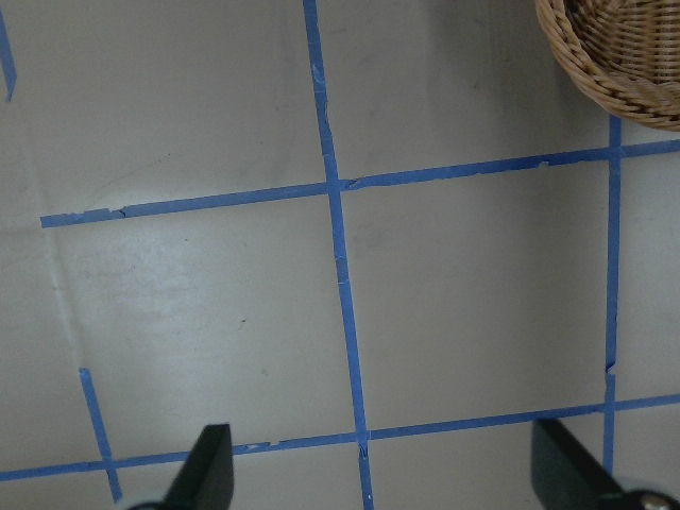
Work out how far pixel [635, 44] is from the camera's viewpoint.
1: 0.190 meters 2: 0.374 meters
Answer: 2
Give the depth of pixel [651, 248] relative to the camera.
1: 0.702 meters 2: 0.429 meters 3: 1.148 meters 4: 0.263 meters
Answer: 2
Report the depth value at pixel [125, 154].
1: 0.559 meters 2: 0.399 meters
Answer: 2
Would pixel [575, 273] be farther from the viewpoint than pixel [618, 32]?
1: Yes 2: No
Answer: 1
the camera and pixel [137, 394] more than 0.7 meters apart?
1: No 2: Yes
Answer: 1
